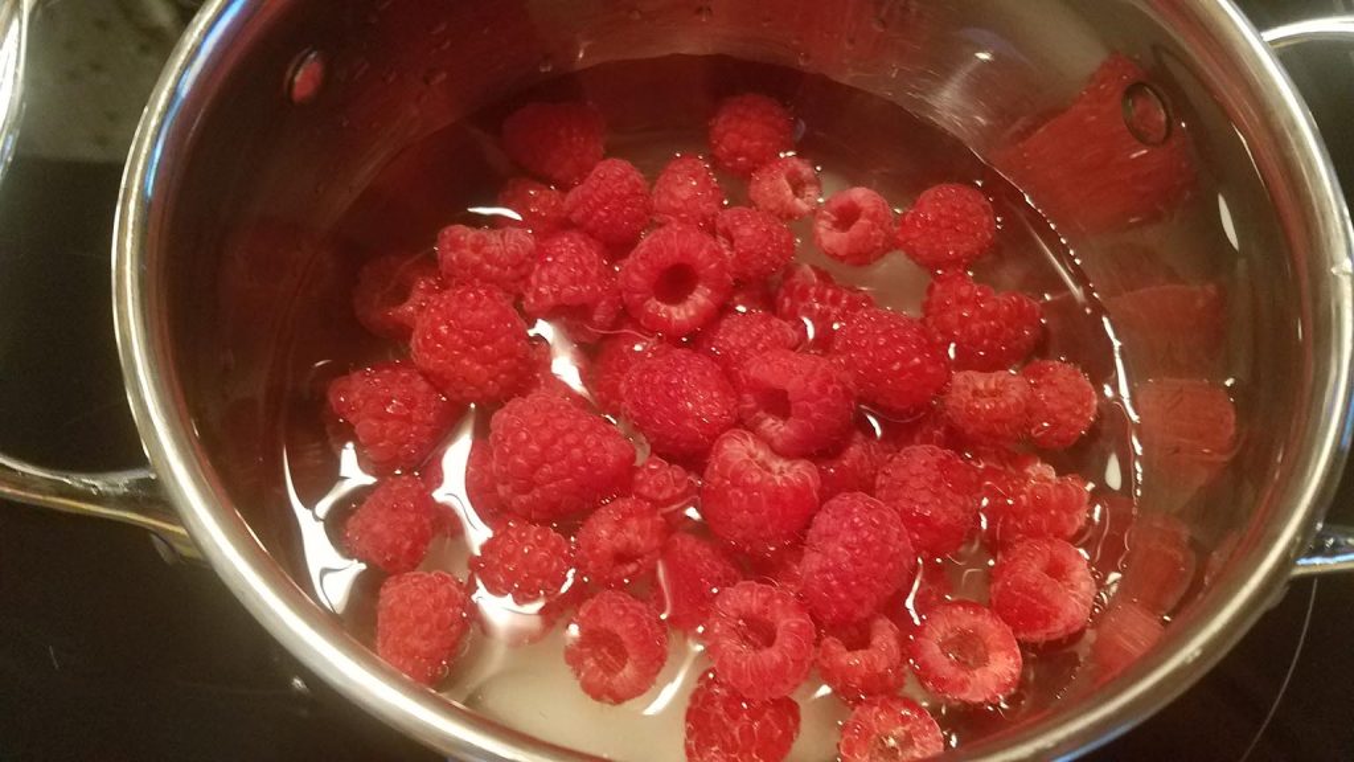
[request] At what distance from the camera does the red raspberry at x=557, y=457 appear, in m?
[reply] 0.235 m.
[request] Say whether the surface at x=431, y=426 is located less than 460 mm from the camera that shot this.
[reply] Yes.
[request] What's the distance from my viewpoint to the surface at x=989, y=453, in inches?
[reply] 10.1 in.
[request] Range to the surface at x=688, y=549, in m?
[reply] 0.241 m.
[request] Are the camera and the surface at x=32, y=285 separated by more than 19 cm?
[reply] Yes.
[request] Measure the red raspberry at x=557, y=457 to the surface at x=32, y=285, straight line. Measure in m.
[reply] 0.118 m.
